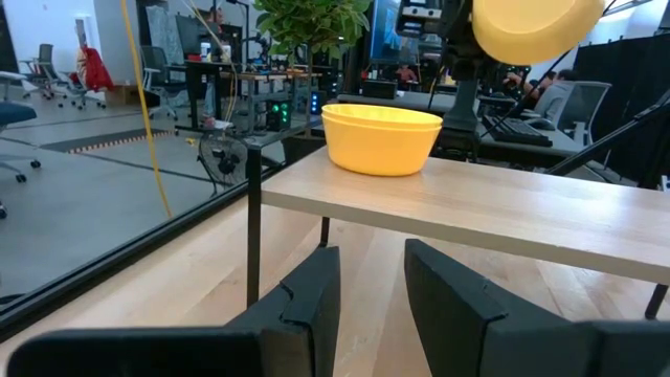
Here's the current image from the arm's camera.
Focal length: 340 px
What's the horizontal offset of the yellow bowl located at (x=375, y=151) from the tool tip in this view? Use centimeters. Round it. Return JSON. Count right as positive.
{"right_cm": 2}
How far away from the viewer does the yellow bowl located at (x=375, y=151) sit? Use centimeters. Round it. Return JSON.
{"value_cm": 30}
